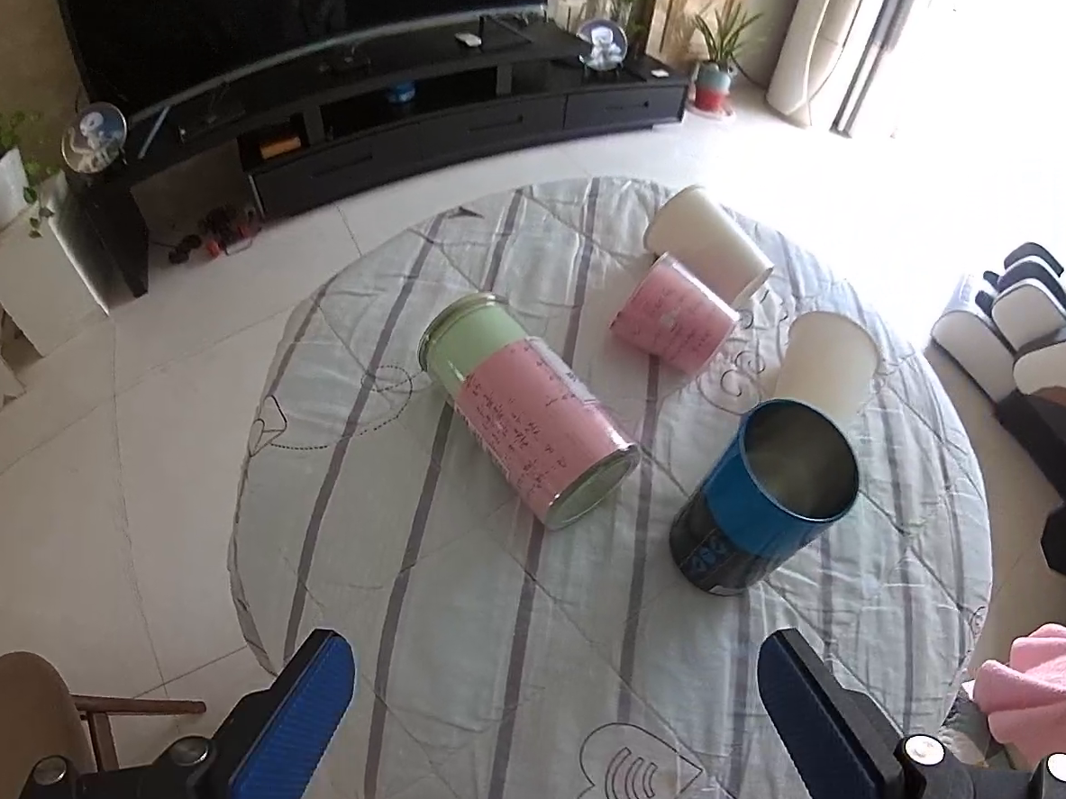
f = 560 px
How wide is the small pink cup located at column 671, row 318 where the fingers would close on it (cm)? ~6.7cm
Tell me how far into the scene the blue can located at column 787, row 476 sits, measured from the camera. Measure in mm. ~254mm
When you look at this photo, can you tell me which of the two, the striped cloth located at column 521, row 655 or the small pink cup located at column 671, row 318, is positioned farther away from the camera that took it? The small pink cup
